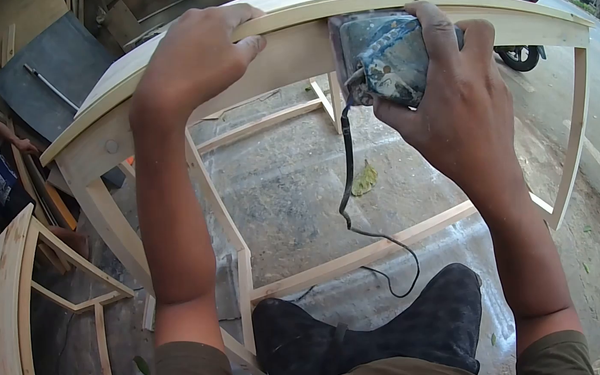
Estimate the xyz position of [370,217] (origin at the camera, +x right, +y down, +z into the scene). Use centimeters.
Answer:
(28.5, 12.3, 104.1)

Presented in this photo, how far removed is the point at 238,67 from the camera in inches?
7.94

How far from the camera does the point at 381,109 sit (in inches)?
8.07

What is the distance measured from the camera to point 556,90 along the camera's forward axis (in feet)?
4.33

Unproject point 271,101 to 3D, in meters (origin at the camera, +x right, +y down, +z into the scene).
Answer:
(-0.200, -0.565, 1.675)

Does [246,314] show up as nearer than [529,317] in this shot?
No

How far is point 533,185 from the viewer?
36.27 inches

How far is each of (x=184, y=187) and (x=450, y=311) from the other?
63.1 centimetres

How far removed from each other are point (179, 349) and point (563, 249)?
1382mm

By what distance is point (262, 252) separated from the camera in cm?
106.4

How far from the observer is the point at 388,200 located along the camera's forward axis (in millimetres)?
1073

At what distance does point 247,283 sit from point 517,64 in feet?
7.72

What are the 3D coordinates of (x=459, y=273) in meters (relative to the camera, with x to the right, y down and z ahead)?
(0.435, 0.242, 0.609)

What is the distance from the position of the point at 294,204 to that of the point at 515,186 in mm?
1027

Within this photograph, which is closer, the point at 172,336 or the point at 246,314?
the point at 172,336

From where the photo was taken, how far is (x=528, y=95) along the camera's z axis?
4.314ft

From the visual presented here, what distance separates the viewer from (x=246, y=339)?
26.08 inches

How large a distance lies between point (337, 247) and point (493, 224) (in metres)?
0.85

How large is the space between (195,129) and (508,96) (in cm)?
177.4

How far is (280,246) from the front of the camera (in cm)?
106.4
